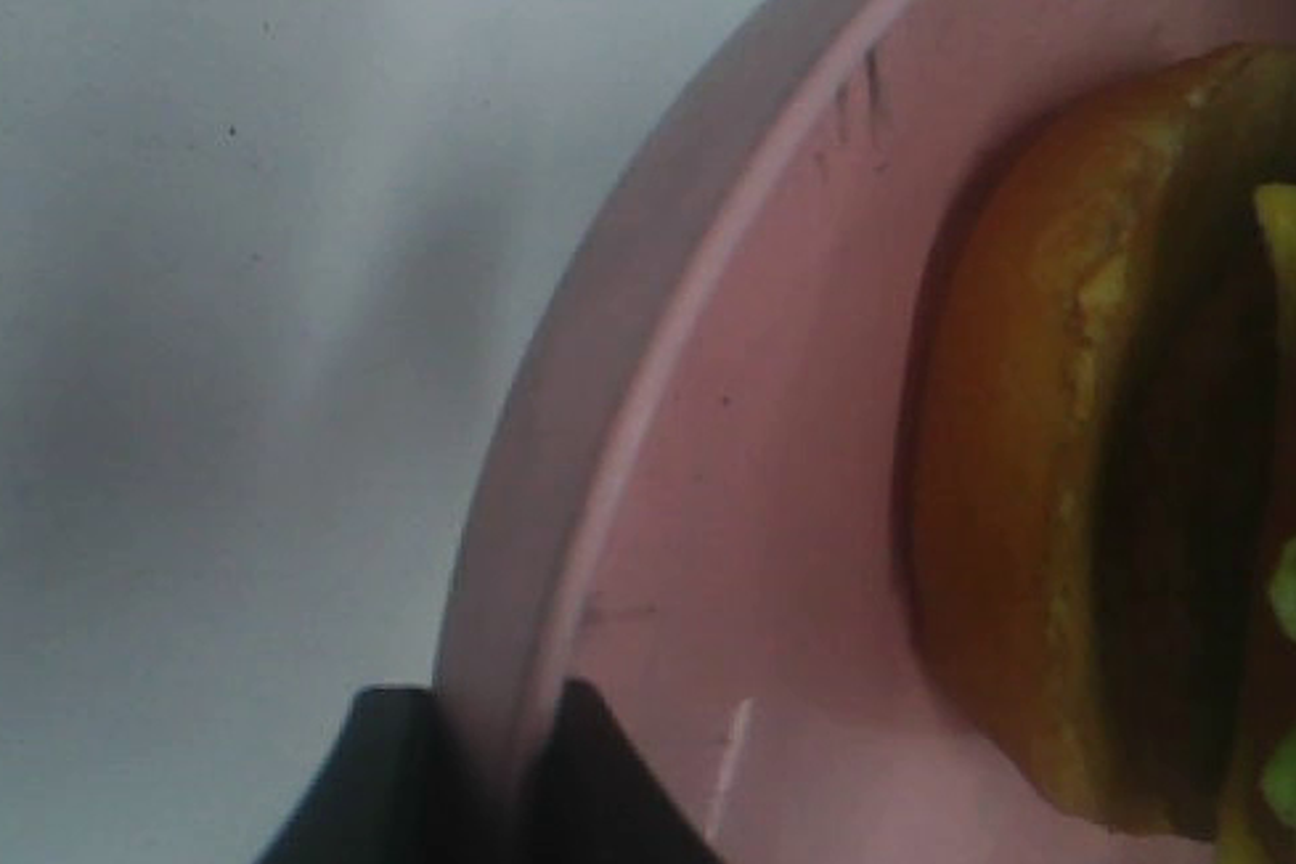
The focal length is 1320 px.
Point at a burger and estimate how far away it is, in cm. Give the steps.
Position in the image: (1106, 459)
Edges: (1113, 83), (1113, 828)
Size in pixels = 828 − 83 = 745 px
True size ≈ 8.7 cm
Depth = focal length × true size ÷ size in pixels = 1320 × 8.7 ÷ 745 = 15.4 cm
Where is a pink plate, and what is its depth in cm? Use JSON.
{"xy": [682, 515], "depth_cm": 14.5}
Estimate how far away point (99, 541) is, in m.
0.237
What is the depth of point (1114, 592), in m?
0.150
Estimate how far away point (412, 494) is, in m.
0.271
